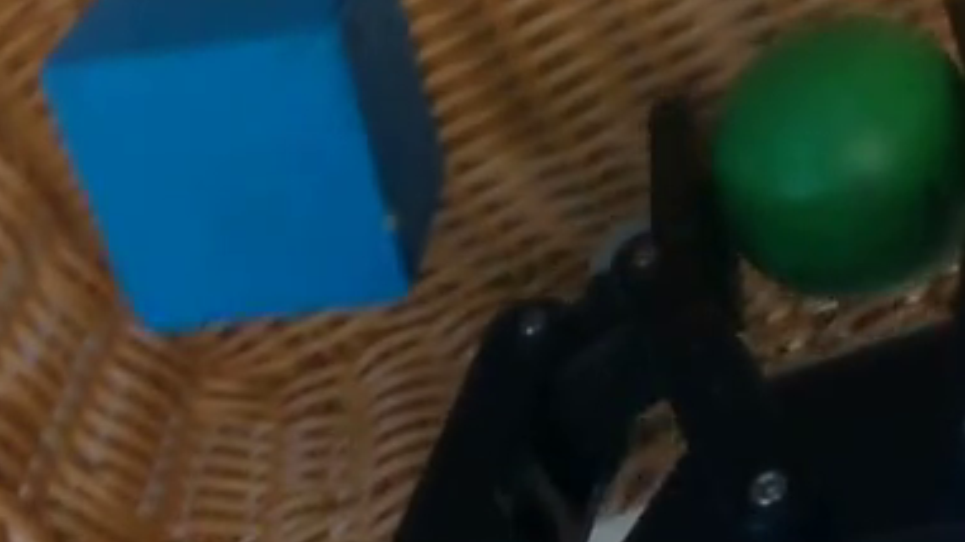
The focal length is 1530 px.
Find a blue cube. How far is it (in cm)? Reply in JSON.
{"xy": [236, 92], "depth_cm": 24.7}
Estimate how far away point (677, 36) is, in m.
0.299
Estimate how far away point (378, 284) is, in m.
0.266
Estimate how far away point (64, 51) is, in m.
0.252
